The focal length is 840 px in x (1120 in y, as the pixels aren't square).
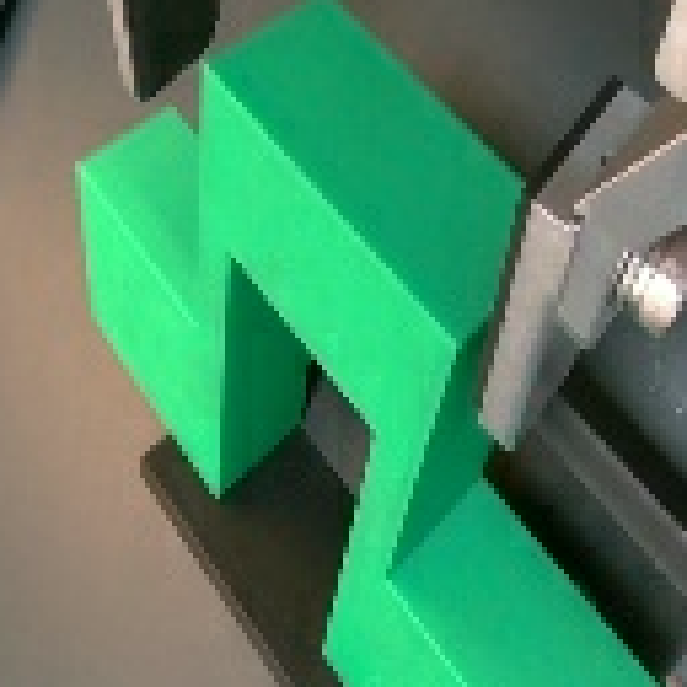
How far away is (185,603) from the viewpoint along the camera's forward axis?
261 millimetres

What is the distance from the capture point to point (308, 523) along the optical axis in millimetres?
222

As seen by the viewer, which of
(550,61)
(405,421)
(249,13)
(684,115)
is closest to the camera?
(684,115)

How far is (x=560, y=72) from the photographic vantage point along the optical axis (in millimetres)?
213

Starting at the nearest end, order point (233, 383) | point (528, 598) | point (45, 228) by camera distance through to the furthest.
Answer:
point (528, 598), point (233, 383), point (45, 228)

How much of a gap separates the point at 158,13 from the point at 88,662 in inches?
7.37

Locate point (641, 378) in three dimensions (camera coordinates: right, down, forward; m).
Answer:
(0.070, 0.006, 0.203)

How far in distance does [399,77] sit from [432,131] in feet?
0.038

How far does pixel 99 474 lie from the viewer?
0.916ft

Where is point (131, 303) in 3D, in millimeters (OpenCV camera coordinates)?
(-55, -8, 213)

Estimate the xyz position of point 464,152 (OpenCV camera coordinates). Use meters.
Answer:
(0.021, -0.025, 0.147)

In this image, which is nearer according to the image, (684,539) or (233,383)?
(684,539)

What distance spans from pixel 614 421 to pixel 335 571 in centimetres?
7.6

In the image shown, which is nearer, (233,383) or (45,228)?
(233,383)

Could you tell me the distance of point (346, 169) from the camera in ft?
0.459

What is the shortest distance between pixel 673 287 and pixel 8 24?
0.271 m

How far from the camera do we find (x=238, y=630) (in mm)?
252

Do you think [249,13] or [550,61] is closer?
[550,61]

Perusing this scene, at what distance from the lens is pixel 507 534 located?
177 mm

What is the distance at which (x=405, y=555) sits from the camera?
167 mm

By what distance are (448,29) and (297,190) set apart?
104 mm

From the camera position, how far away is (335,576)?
8.47 inches

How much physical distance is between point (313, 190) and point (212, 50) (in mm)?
138
